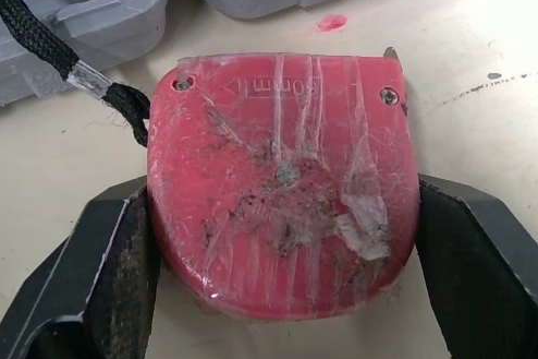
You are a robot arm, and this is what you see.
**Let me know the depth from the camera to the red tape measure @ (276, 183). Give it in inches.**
3.3

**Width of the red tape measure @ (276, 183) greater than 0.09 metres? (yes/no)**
No

